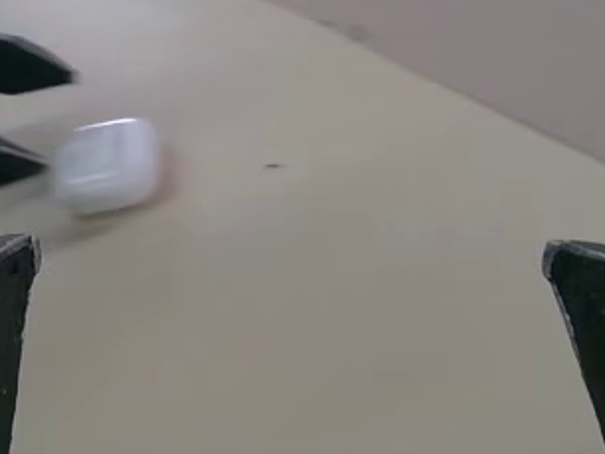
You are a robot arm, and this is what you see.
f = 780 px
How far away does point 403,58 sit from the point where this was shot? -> It's about 36.8 cm away.
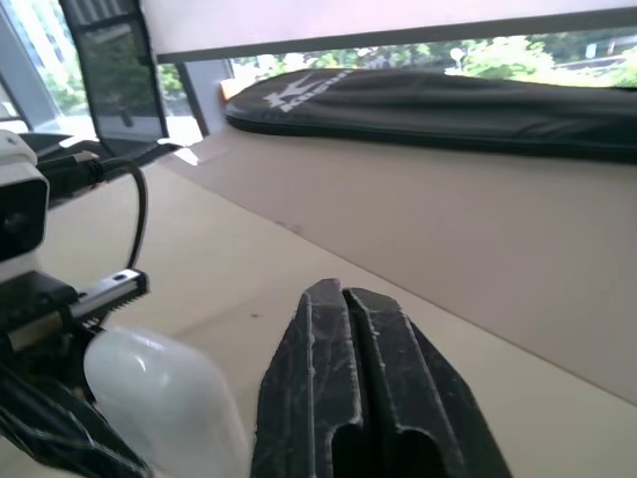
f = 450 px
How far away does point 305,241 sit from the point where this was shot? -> It's about 40.9 cm away.
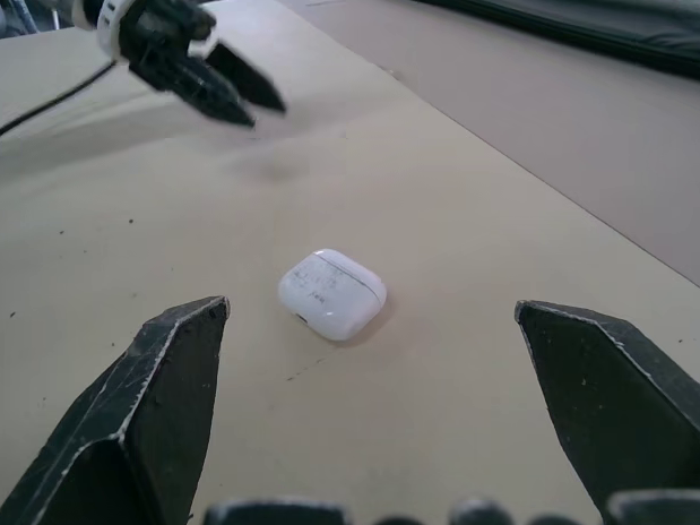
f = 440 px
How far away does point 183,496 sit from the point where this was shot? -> It's about 6.9 cm away.
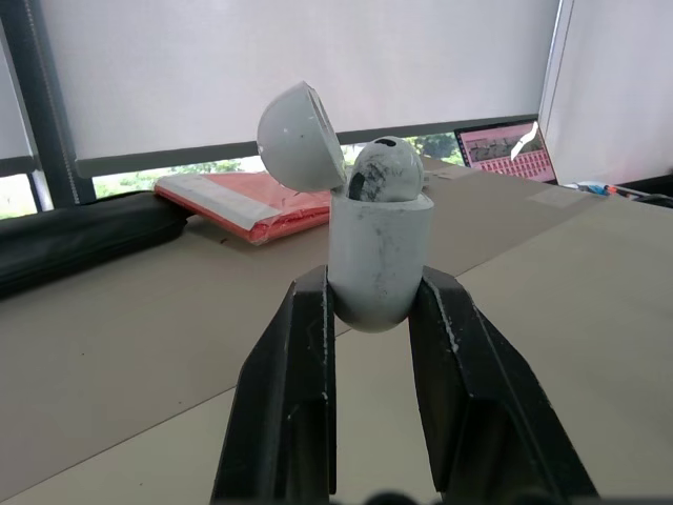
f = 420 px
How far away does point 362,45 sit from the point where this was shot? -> It's about 86.4 cm away.
